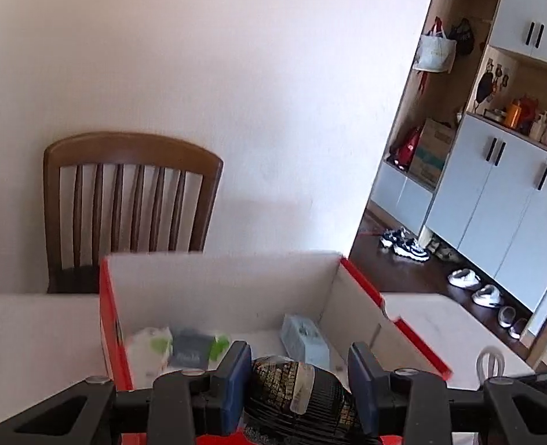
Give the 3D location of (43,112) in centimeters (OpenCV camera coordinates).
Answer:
(-56.4, -27.4, 93.4)

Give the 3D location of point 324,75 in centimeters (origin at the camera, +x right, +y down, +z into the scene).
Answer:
(14.1, -42.1, 118.8)

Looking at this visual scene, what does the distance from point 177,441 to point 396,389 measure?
0.187ft

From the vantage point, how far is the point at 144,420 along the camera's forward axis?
0.091m

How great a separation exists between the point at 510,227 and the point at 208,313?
7.316 ft

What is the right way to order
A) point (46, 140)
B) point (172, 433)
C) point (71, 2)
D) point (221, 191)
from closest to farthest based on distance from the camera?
1. point (172, 433)
2. point (71, 2)
3. point (46, 140)
4. point (221, 191)

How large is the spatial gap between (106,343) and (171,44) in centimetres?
82.2

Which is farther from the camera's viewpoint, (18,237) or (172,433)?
(18,237)

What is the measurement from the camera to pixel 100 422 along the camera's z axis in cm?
7.5

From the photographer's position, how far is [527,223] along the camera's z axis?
82.52 inches

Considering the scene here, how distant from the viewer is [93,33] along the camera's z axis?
89.6 cm

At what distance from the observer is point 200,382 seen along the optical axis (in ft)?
0.336

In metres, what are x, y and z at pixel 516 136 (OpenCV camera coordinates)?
(1.375, -0.512, 2.164)

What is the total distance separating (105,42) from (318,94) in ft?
1.990

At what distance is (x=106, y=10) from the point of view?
88.3cm

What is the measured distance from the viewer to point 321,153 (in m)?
1.308

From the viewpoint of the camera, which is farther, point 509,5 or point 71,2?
point 509,5

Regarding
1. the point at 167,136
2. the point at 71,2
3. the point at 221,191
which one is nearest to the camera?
the point at 71,2

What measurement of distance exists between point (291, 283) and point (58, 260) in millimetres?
805

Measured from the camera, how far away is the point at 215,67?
1.060 metres

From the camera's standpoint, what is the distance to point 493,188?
7.588 ft

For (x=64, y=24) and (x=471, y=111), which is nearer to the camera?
(x=64, y=24)

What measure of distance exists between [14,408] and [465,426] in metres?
0.396
